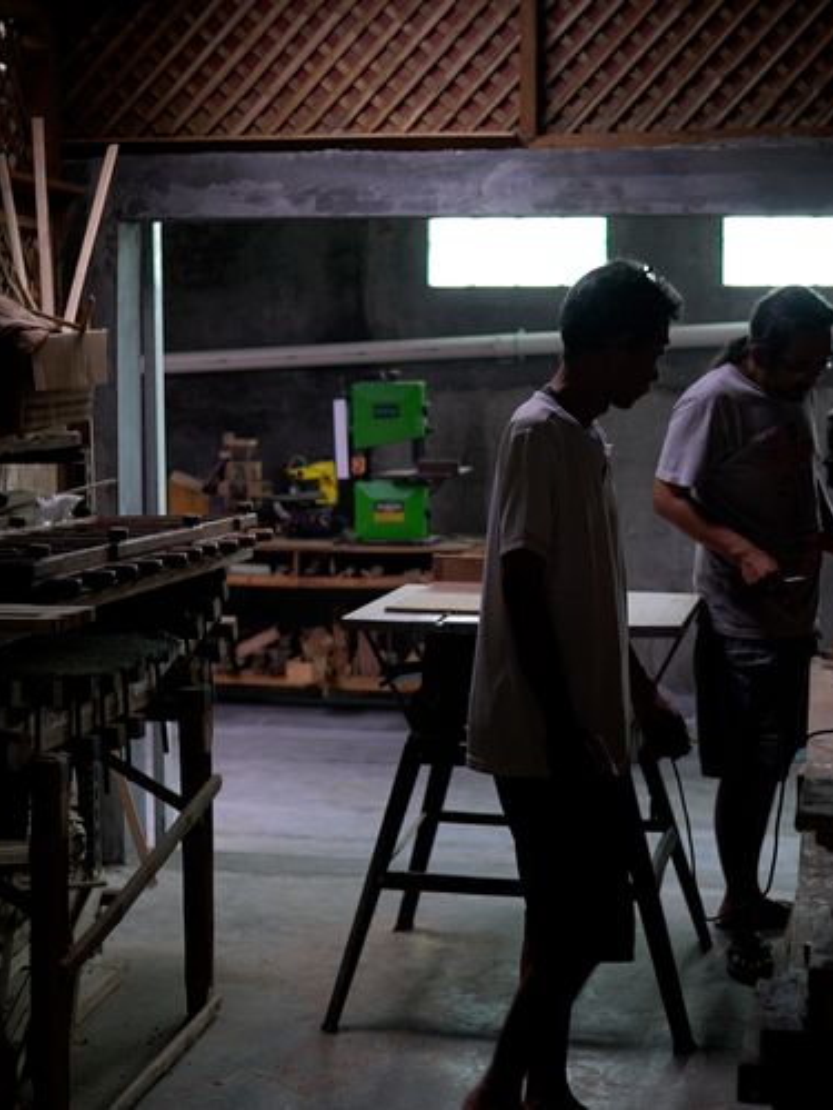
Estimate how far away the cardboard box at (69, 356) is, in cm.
447.3
